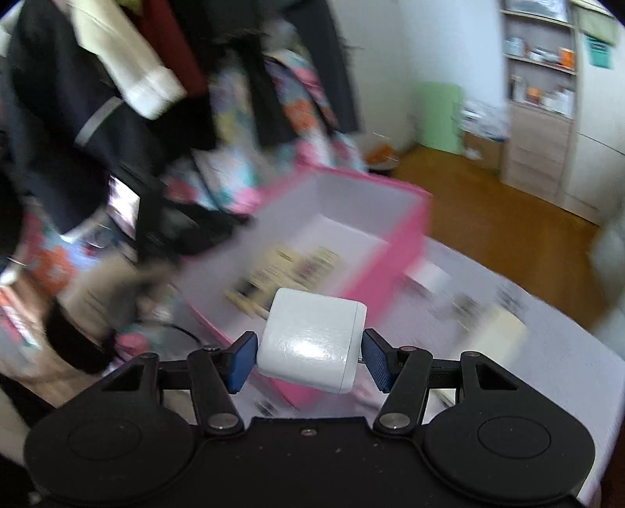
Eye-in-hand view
Guess how far the surface at [473, 60] is from the lens. Roughly is fine. -> 143 centimetres
Which one is closer up, the surface at [522, 89] or the surface at [540, 383]? -> the surface at [540, 383]
From where this photo was taken, how far away is the surface at [484, 179]? Roughly is fine. -> 174 centimetres
